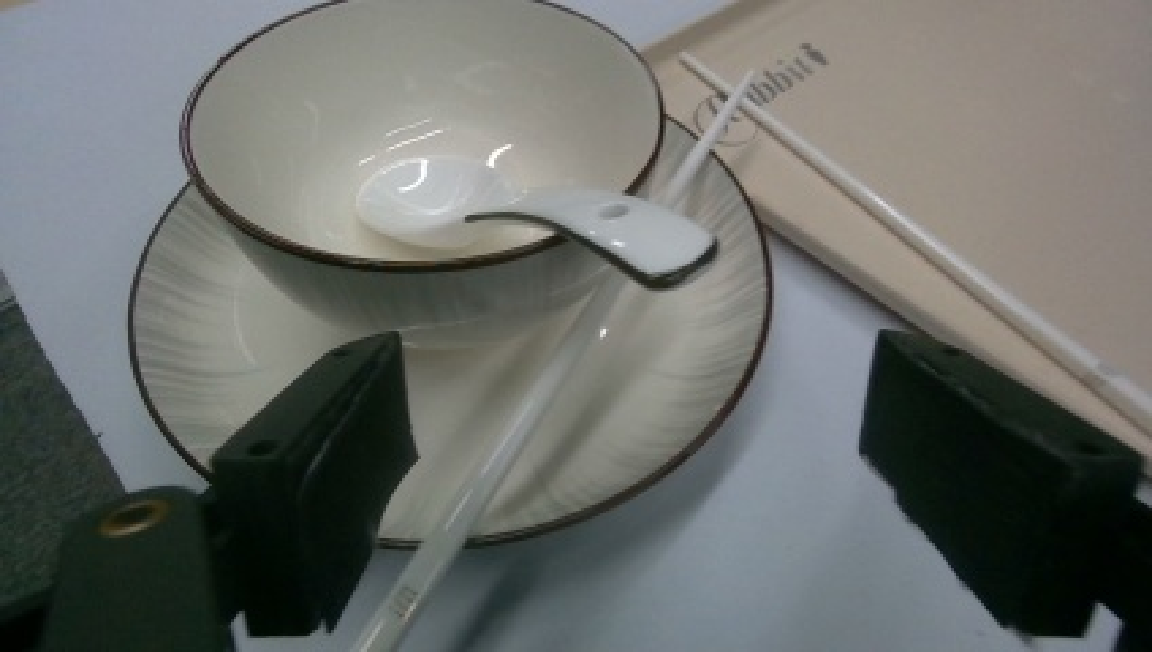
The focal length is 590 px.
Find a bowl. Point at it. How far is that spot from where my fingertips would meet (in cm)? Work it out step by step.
Where the fingertips would meet: at (626, 365), depth ≈ 11.4 cm
Bowl: at (381, 88), depth ≈ 18.0 cm
Ahead = object depth - fingertip depth = 18.0 - 11.4 = 6.6 cm
Right of the fingertips ≈ -6.9 cm
Down from the fingertips ≈ -8.1 cm
Distance = √(ahead² + right² + down²) = √(6.6² + (-6.9)² + (-8.1)²) = 12.5 cm
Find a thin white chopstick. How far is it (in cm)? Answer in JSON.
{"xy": [1107, 381], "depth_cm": 19.3}
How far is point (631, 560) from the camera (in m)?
0.158
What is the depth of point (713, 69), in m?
0.285
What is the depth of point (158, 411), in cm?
14.1
